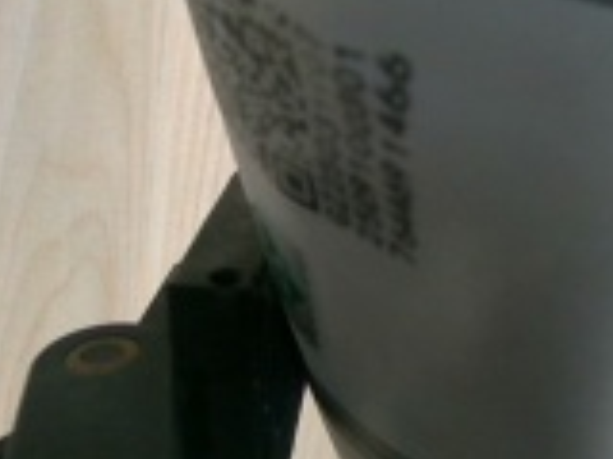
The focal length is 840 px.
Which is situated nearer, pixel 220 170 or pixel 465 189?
pixel 465 189

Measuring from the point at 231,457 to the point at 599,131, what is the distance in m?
0.052

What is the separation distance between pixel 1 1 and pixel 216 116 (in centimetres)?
8.1

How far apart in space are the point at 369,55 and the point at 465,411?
34 millimetres

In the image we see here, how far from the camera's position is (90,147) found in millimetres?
211

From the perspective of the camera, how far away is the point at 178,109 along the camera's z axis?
9.21 inches

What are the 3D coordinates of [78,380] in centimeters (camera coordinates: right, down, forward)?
(-1.8, 1.2, 7.0)

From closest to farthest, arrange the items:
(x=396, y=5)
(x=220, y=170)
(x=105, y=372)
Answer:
1. (x=396, y=5)
2. (x=105, y=372)
3. (x=220, y=170)

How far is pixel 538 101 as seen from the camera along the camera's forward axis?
0.046m

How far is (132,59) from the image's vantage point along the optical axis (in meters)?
0.214

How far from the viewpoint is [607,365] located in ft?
0.193

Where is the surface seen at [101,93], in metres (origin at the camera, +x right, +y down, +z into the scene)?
(-0.049, -0.033, 0.209)

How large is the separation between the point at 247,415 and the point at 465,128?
4.2cm

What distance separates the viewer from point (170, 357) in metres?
0.073

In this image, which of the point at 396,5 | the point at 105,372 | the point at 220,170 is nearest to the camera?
the point at 396,5

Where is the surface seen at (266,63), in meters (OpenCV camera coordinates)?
(-0.003, -0.011, 0.056)

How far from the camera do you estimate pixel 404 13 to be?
0.046m

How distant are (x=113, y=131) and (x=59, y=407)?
0.156 m

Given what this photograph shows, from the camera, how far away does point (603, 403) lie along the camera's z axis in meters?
0.062

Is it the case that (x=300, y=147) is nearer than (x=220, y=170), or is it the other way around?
(x=300, y=147)

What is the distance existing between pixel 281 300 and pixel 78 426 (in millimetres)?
23

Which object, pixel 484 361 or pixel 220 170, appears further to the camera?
pixel 220 170

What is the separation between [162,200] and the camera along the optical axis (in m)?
0.240
